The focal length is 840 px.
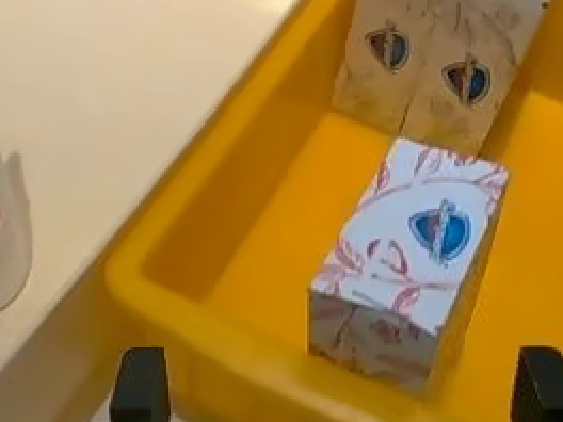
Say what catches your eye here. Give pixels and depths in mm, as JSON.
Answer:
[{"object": "lone carton", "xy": [412, 256], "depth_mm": 216}]

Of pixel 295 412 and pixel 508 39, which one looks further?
pixel 508 39

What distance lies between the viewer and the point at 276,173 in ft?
1.148

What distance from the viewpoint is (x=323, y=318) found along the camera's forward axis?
220mm

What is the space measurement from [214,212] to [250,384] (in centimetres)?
7.8

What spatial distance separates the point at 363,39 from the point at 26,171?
0.155m

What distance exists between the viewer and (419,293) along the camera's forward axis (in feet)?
0.687

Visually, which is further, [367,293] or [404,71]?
[404,71]

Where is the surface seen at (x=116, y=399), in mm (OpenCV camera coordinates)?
(-30, 35, 155)

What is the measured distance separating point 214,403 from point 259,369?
0.179 feet

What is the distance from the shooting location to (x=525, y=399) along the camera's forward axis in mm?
163

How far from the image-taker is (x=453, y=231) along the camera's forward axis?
222 mm

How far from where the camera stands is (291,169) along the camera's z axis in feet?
1.200

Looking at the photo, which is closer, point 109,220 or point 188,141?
point 188,141

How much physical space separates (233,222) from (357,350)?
0.354 feet

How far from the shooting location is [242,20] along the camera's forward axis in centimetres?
43.4

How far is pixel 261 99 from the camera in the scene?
0.980 ft

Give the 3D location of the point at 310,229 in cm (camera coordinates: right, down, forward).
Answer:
(1.2, 0.8, 34.9)
